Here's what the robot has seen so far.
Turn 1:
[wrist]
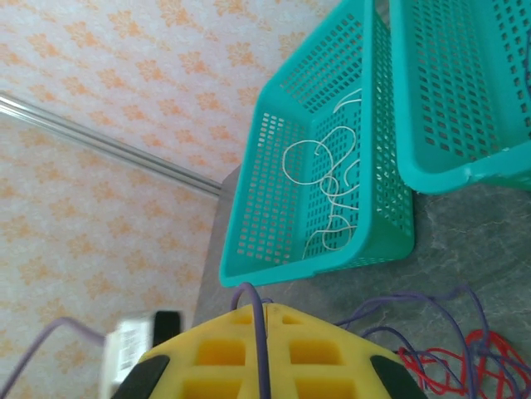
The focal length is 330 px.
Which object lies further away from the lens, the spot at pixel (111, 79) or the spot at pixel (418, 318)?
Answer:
The spot at pixel (111, 79) is more distant.
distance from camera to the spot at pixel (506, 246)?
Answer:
Close to 9.8 inches.
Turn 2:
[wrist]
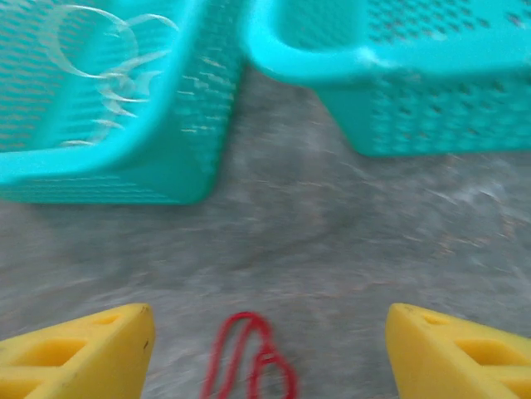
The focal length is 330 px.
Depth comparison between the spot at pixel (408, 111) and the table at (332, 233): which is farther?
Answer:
The table at (332, 233) sits farther back.
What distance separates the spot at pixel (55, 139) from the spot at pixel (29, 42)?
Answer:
They're about 3.8 inches apart.
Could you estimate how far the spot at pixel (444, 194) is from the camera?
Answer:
Roughly 7.1 inches from the viewpoint.
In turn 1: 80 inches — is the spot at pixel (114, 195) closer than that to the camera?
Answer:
Yep
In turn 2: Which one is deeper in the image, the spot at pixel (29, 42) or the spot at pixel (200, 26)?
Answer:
The more distant is the spot at pixel (29, 42).
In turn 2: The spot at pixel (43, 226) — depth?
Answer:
I'd estimate 10.3 inches.
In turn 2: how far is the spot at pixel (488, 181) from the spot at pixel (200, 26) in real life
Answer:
Just about 6.7 inches.
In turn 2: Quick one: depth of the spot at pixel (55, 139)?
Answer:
The depth is 12.0 inches.
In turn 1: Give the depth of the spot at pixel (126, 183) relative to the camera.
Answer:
That's 32.3 inches.
